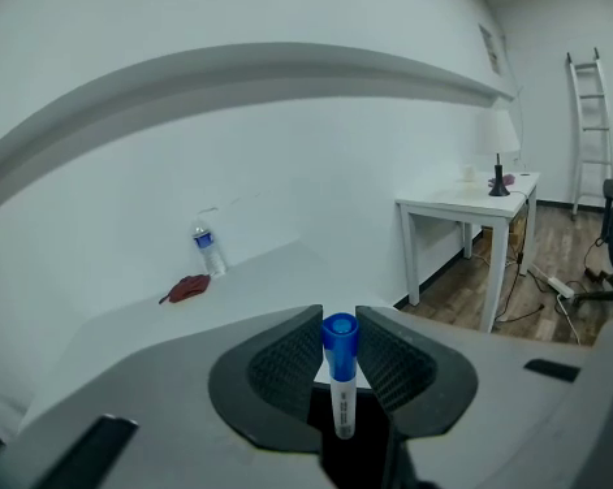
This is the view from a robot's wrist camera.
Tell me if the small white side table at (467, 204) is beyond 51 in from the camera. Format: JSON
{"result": false}
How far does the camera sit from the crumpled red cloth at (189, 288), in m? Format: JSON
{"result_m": 0.574}
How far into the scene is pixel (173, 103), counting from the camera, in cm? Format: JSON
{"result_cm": 46.1}
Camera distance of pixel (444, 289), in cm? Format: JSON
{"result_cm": 110.9}
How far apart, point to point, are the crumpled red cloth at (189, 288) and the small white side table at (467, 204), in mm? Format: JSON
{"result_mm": 973}
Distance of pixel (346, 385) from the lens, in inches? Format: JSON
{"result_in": 4.6}
